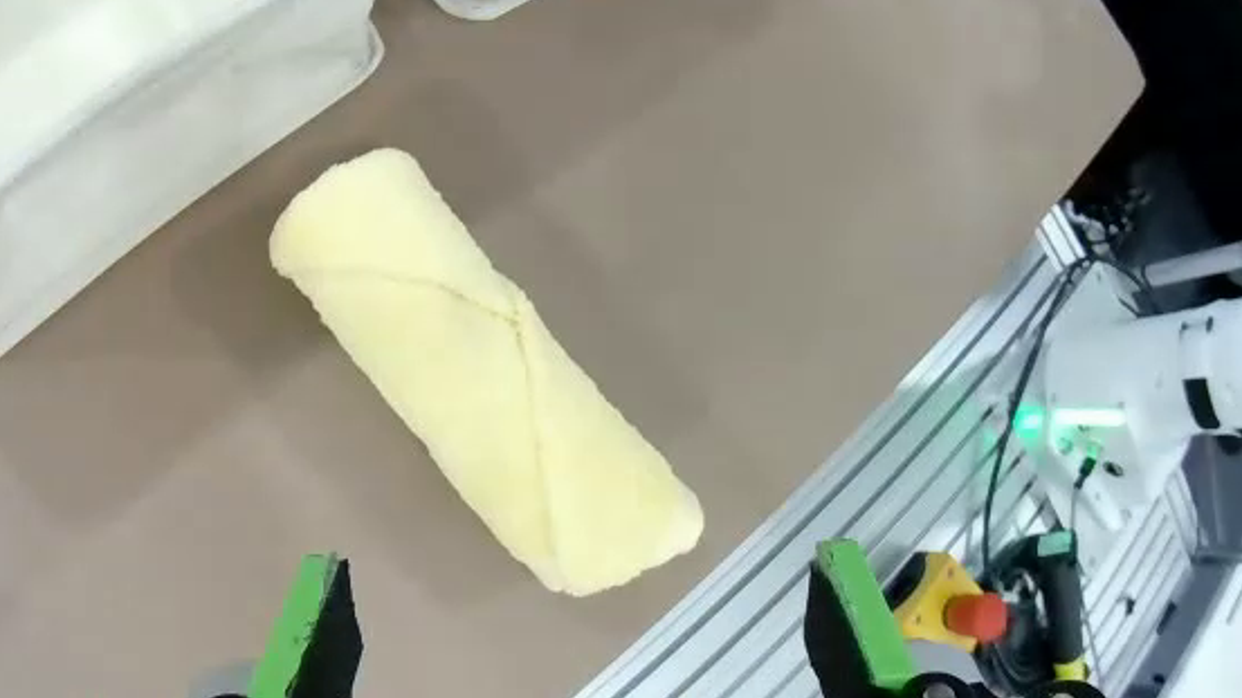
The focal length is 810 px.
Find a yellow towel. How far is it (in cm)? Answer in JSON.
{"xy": [567, 485], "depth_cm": 33.8}
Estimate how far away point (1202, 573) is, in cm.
66.5
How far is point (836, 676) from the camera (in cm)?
11.3
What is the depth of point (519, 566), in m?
0.401
